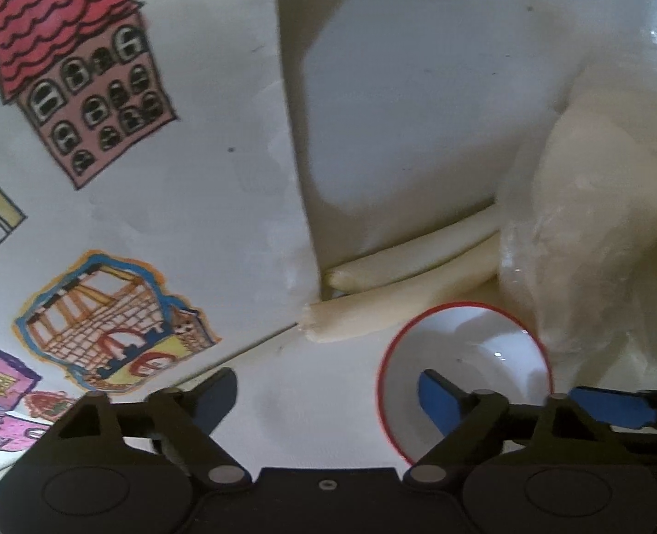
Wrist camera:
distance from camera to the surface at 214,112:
0.09 meters
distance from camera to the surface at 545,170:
0.11 meters
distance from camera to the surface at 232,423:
0.18 meters
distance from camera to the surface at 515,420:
0.08 meters
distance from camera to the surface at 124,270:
0.11 meters
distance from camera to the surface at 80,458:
0.05 meters
